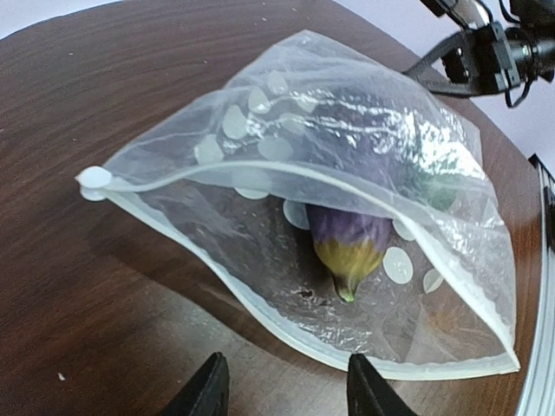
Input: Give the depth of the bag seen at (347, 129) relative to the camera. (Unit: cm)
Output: 16.5
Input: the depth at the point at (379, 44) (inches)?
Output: 18.5
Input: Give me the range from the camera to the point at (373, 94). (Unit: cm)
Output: 16.9
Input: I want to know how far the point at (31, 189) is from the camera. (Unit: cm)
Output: 14.5
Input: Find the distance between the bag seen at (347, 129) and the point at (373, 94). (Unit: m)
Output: 0.033
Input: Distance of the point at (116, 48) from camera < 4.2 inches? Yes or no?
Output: no
